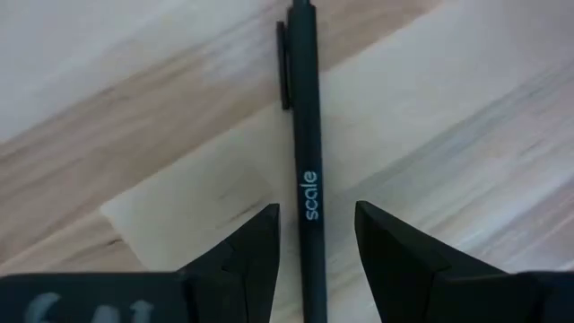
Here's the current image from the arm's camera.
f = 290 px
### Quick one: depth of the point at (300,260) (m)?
0.117 m from the camera.

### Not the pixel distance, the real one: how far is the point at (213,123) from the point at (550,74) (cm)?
About 13.7 cm, straight-line.

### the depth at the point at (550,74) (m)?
I'd say 0.119 m.

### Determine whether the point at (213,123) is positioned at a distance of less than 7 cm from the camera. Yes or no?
no

